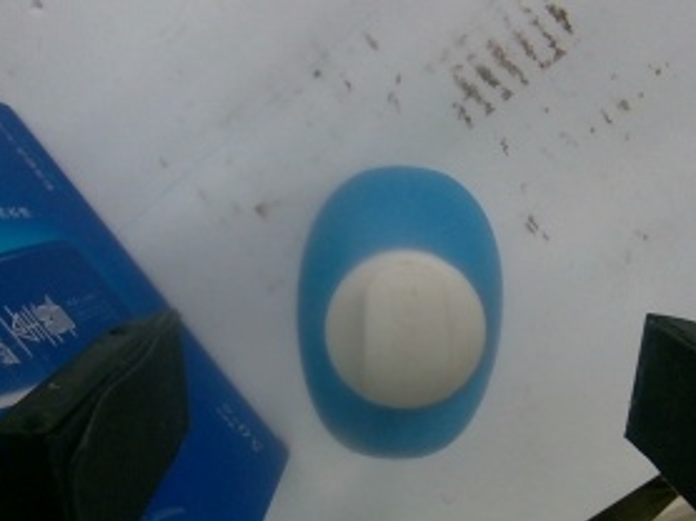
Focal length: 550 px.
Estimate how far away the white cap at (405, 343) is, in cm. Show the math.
Real span ≈ 3.2 cm
Endpoints: (405, 249), (405, 407)
Span in pixels = 407 - 249 = 158 px
Depth = focal length * real span / span in pixels = 550 * 3.2 / 158 = 11.1 cm
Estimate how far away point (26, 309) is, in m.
0.198
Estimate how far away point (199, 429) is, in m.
0.248
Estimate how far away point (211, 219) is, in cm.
29.6
